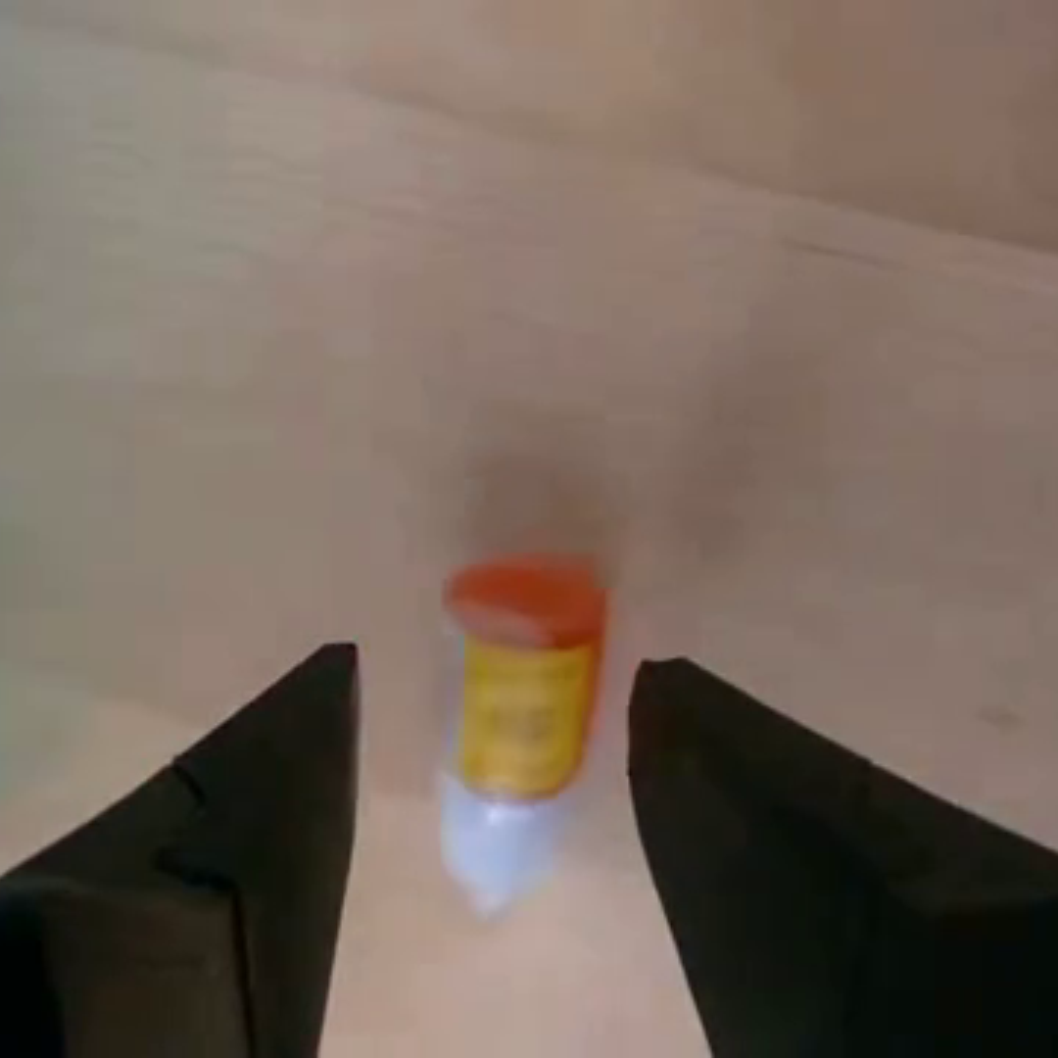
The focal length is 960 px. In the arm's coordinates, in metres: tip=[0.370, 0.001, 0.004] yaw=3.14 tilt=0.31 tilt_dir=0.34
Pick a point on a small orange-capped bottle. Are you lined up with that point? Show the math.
Small orange-capped bottle: at (512, 715)
Spot straight below the gripper: (504, 684)
Offset right in the picture ~ 0.002 m
Offset up in the picture ~ -0.004 m
Picture right, in the arm's axes = (cos(yaw), sin(yaw)) = (cos(3.14), sin(3.14)) = (-1.000, 0.002)
Picture up, in the arm's axes = (-sin(yaw), cos(yaw)) = (-0.002, -1.000)
Move = offset right * picture right + offset up * picture up = 0.002 * (-1.000, 0.002) + (-0.004) * (-0.002, -1.000) = (-0.002, 0.004) m
New position = tip + move = (0.370, 0.001) + (-0.002, 0.004) = (0.368, 0.005) m
Distance to move = sqrt((-0.002)**2 + 0.004**2) = 0.004 m
Lined up (within 0.02 m)? 0.004 < 0.02, so yes
